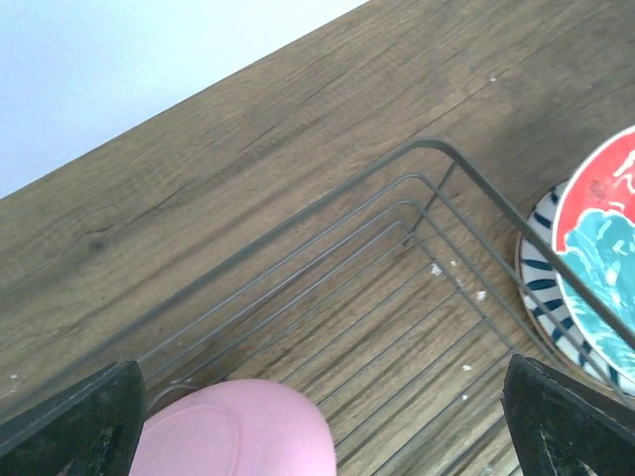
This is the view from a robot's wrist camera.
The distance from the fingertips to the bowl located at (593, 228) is 298 mm.
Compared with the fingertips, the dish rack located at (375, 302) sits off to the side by 46 mm right.
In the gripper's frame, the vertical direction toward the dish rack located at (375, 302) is down.
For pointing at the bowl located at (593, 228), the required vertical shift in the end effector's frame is down.
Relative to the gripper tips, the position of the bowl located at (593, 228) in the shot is higher.
